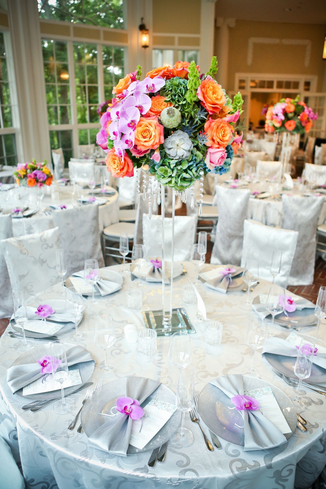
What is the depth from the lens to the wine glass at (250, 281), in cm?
196.9
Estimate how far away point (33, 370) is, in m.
1.414
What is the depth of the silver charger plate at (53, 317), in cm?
168.2
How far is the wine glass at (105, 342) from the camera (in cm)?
134.1
